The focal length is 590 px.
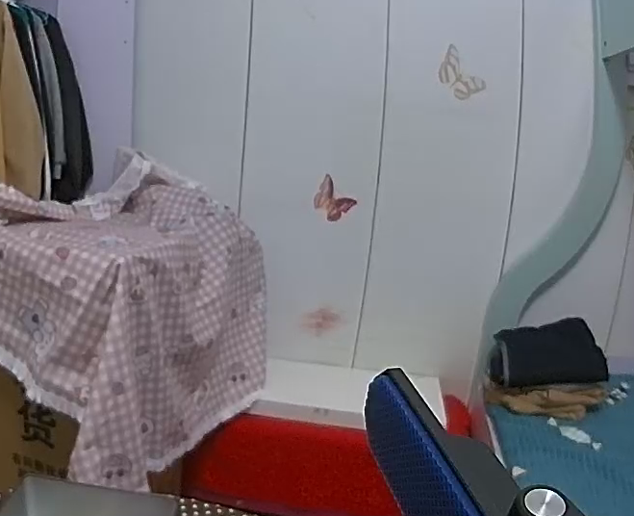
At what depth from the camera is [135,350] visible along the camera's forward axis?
3.563ft

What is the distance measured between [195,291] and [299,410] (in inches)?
17.15

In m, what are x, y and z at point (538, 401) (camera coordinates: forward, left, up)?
(1.445, -0.592, -0.365)

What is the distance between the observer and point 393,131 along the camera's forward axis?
1.671m

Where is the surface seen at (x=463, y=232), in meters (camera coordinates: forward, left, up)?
(1.704, -0.431, 0.069)

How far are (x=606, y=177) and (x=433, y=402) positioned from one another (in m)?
0.807

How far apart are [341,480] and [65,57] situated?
140.7 centimetres

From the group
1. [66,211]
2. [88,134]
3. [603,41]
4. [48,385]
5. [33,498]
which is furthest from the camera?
[88,134]

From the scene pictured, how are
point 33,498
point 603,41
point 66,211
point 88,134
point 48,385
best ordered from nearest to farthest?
point 33,498 < point 48,385 < point 66,211 < point 603,41 < point 88,134

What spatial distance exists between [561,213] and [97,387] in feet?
4.410

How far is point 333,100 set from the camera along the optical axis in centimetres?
167.2

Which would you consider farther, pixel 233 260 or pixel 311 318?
pixel 311 318

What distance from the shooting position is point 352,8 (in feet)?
5.289

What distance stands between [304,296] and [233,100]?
61.8 cm

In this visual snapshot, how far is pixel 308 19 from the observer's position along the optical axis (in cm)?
163.1

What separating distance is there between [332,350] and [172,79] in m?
0.955

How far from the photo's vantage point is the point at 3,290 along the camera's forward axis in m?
1.066

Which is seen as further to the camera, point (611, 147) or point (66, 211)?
point (611, 147)

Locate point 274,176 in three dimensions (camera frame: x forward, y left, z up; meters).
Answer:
(1.732, 0.122, 0.237)

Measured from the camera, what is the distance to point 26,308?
41.66 inches

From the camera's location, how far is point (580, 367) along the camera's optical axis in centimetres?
145.0

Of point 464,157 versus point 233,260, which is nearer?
point 233,260

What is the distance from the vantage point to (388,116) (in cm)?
166.4
